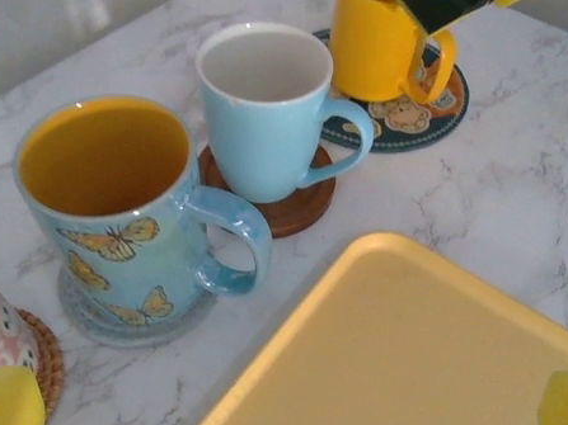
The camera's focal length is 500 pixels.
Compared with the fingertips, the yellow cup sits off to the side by 2.5 inches right.
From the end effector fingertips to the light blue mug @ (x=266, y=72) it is 11.1 inches.
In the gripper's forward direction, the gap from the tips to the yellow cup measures 13.7 inches.
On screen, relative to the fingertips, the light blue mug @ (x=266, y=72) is higher.
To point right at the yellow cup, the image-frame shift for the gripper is up.
